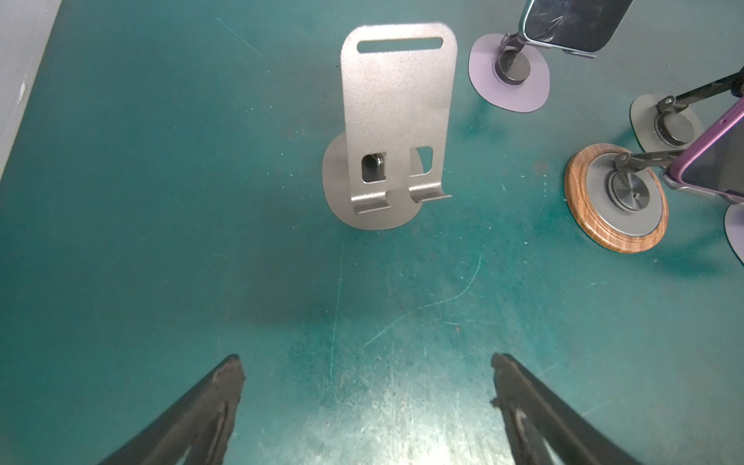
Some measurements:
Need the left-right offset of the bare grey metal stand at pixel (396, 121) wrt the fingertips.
Right 0.017 metres
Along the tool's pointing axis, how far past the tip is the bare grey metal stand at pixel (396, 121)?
0.084 metres
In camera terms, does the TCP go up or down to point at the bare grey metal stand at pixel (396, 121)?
Up
